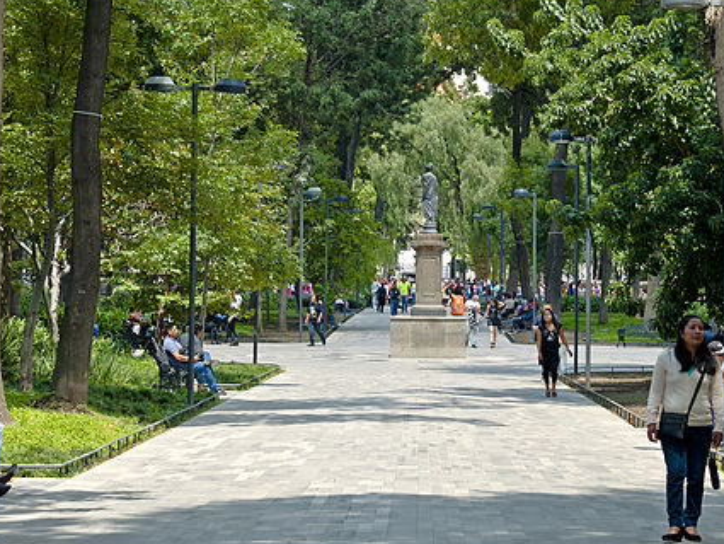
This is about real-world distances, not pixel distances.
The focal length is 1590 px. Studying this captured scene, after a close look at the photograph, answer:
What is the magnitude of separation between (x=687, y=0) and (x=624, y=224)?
12493mm

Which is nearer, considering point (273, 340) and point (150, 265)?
point (150, 265)

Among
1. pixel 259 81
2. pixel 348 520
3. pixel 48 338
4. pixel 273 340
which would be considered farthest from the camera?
pixel 273 340

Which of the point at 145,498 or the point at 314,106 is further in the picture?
the point at 314,106

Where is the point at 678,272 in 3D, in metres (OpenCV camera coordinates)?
(6.30, 0.00, 31.67)

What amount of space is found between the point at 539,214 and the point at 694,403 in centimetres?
5511

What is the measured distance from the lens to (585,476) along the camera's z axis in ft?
56.4

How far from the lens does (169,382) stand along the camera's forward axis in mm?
29678

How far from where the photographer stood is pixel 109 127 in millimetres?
25820

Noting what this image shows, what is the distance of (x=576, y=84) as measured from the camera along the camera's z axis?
3007 cm

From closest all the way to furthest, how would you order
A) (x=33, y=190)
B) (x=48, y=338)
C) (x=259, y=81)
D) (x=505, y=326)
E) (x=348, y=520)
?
(x=348, y=520), (x=33, y=190), (x=48, y=338), (x=259, y=81), (x=505, y=326)

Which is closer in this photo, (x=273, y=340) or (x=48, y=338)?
(x=48, y=338)

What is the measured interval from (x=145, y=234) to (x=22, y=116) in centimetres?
582

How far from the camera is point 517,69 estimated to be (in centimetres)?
3358

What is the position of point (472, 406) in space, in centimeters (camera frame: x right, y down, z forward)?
(191, 232, 2763)

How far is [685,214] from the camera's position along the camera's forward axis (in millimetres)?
30173

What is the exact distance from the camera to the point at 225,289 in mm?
40660

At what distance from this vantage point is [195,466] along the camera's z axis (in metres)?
18.1

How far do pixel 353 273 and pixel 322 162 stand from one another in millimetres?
10398

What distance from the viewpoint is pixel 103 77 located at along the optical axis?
23.4 metres

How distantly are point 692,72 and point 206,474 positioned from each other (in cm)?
1627

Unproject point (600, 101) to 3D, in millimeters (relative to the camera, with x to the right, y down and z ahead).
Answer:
(4565, -3259, 30334)

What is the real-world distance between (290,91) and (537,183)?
10390mm
